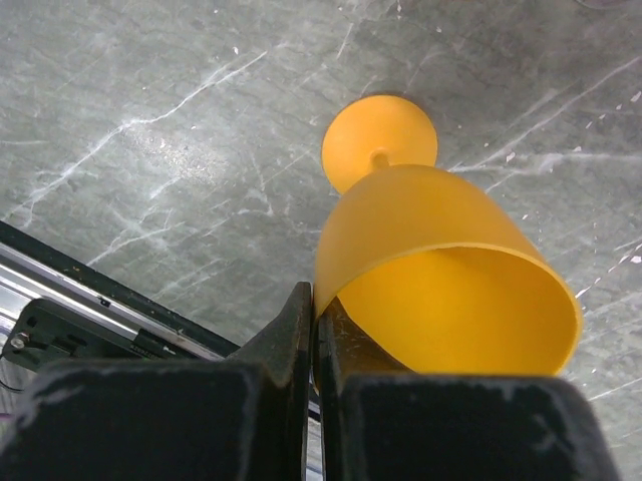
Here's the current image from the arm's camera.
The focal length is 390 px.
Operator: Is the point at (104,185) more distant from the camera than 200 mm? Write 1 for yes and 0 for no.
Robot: 1
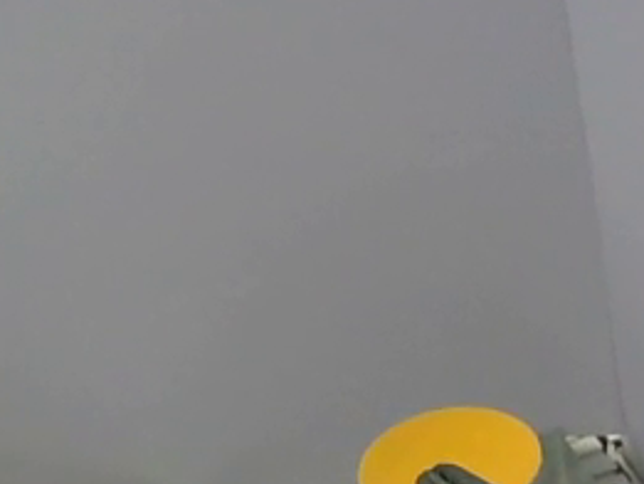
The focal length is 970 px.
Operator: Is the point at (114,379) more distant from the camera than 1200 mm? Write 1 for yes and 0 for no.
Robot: 0
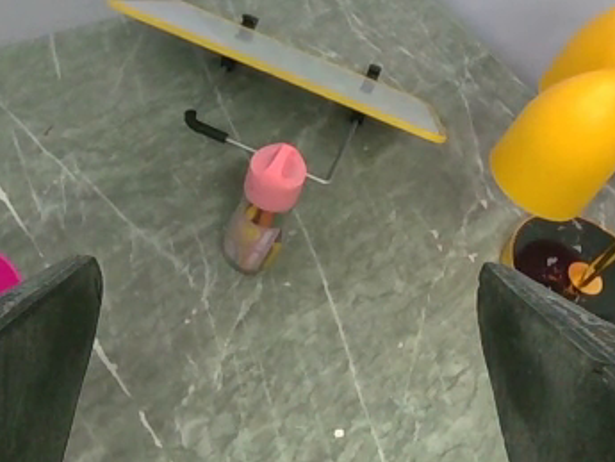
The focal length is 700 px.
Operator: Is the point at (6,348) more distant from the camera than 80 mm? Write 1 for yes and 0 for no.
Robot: 1
